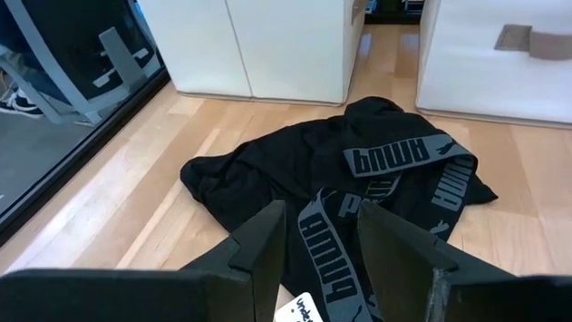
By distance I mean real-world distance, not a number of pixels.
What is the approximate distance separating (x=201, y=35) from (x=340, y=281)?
1.140 ft

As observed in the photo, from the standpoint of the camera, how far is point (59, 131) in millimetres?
2029

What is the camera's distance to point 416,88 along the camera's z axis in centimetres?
42.8

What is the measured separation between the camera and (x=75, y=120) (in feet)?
4.60

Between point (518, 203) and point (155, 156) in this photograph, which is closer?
point (518, 203)

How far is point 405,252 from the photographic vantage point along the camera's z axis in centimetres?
6.8

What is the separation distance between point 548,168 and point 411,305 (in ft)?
1.14

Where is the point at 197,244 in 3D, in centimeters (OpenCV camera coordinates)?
(-8.9, 8.3, 29.1)

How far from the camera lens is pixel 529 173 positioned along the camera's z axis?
0.30 meters

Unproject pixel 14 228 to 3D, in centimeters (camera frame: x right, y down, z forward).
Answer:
(-30.6, 7.6, 32.7)

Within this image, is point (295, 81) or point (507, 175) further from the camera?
point (295, 81)

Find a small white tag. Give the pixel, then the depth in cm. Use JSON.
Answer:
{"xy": [303, 310], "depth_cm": 22.7}

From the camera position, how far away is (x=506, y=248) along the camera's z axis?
252 millimetres

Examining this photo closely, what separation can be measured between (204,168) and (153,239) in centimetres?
9.1

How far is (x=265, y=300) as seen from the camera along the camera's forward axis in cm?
7.2

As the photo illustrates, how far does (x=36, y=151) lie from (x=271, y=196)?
7.417ft

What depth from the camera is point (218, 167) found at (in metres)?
0.34

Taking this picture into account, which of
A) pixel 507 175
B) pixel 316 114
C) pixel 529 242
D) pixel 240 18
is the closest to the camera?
pixel 529 242
